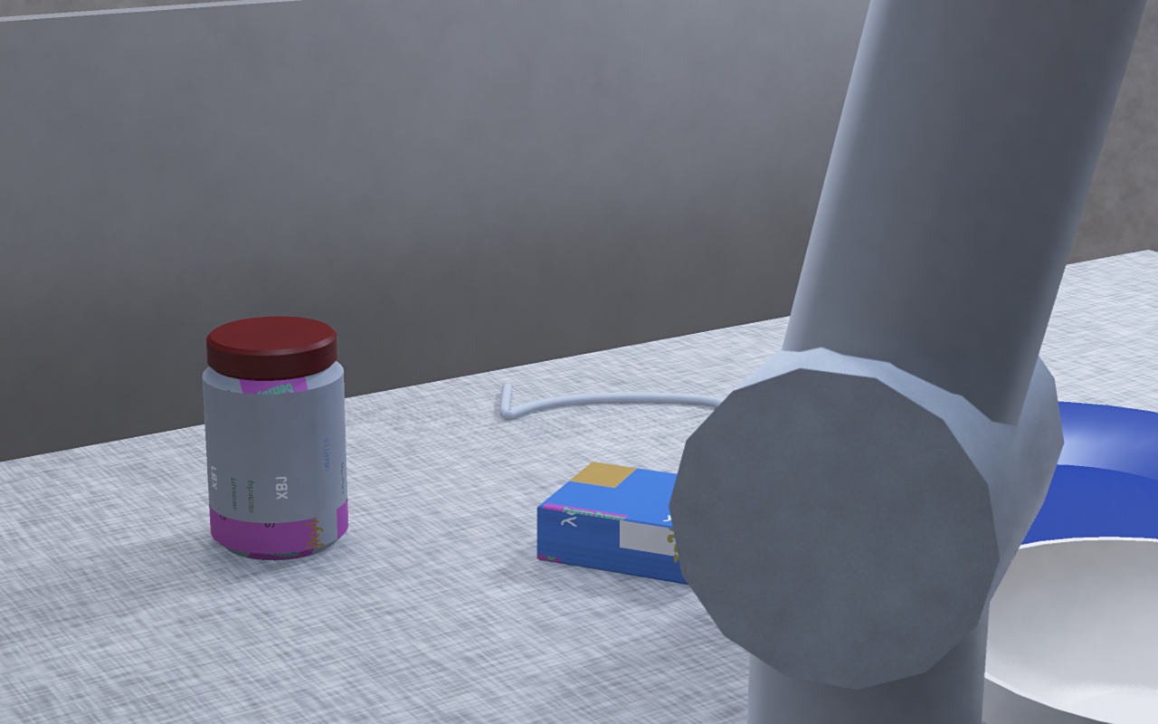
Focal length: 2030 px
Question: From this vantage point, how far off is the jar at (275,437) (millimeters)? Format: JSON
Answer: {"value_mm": 950}

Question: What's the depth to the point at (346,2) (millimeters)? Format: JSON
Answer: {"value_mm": 1356}

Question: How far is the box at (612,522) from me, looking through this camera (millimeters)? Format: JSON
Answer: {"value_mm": 954}

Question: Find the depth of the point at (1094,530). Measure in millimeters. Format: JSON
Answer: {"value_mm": 1004}

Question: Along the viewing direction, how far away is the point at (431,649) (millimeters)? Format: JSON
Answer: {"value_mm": 881}

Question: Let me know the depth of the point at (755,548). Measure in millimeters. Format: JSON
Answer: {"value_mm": 604}

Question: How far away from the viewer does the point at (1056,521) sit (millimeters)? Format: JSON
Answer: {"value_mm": 1016}

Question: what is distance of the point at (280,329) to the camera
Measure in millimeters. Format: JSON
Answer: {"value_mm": 975}

